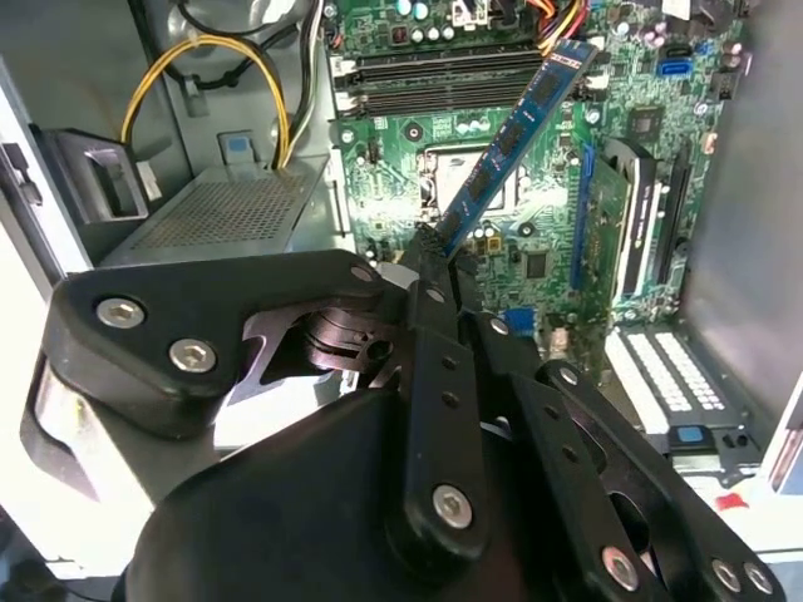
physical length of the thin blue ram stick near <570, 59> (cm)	6.9
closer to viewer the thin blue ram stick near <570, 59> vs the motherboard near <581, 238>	thin blue ram stick
